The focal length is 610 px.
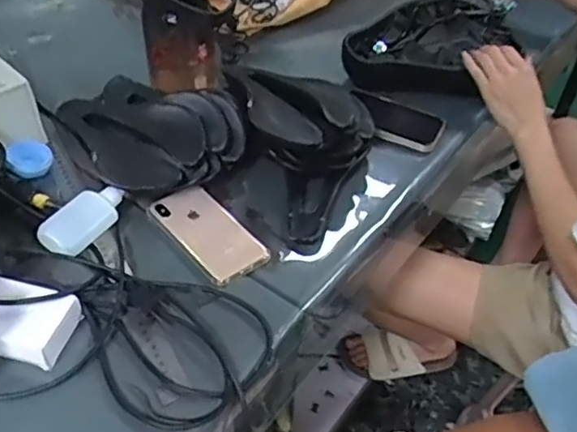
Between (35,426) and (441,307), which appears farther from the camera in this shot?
(441,307)

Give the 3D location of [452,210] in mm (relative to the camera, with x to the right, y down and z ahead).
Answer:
(440, -15, 1616)

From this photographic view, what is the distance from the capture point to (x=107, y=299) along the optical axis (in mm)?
617

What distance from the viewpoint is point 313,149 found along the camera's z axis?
2.354ft

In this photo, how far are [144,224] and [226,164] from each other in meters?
0.118

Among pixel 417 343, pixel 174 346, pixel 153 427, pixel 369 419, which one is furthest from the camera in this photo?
pixel 369 419

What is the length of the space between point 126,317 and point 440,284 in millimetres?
503

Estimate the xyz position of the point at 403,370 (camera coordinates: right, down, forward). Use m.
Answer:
(0.251, 0.336, 1.308)

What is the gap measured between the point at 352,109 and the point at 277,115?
101 millimetres

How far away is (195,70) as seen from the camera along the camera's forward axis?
826 mm

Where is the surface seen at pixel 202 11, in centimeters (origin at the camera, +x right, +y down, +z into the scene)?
(-9.9, -23.6, 72.0)

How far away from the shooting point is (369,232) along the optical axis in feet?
2.444

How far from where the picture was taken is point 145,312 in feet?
1.954

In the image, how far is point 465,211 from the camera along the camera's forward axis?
162.5 cm

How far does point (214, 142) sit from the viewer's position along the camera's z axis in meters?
0.735

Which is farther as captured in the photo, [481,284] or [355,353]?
[355,353]

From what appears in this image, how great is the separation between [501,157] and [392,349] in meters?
0.677

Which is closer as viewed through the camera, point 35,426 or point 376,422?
point 35,426

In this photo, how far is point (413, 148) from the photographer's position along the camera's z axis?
810 mm

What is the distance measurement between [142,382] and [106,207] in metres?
0.208

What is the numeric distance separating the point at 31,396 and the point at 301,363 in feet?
2.872

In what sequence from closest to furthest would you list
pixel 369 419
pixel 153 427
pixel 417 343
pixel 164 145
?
pixel 153 427 < pixel 164 145 < pixel 417 343 < pixel 369 419

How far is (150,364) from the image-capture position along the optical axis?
0.575m
